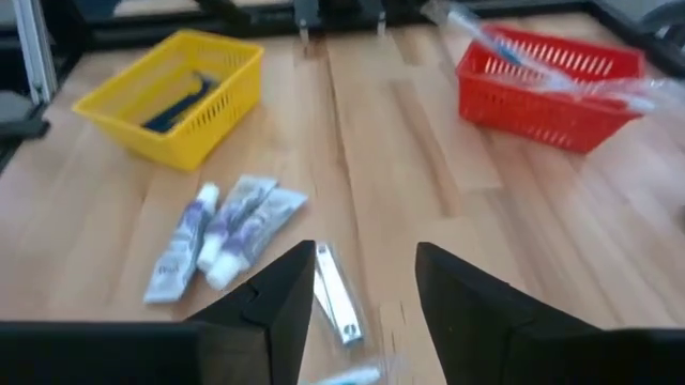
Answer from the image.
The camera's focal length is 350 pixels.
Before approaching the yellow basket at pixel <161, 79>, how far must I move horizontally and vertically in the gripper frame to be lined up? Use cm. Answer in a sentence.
The alignment correction needed for the yellow basket at pixel <161, 79> in the tool frame is 20.4 centimeters left and 4.1 centimeters up.

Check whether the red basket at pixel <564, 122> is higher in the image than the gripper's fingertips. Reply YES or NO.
YES.

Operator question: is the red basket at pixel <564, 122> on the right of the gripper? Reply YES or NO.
YES.

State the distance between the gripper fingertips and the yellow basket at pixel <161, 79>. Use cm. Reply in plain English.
Distance from the fingertips to the yellow basket at pixel <161, 79>: 36.2 centimeters.

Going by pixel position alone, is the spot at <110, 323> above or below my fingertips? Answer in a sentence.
The spot at <110, 323> appears below the fingertips in the image.

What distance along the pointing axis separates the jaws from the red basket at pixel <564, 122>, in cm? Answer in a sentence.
In the gripper's forward direction, the gap from the tips to the red basket at pixel <564, 122> measures 21.4 centimeters.

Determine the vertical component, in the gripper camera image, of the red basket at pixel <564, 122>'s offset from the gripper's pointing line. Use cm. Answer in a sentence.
Seen from the wrist camera, the red basket at pixel <564, 122> sits off the gripper axis vertically, at 0.8 centimeters up.

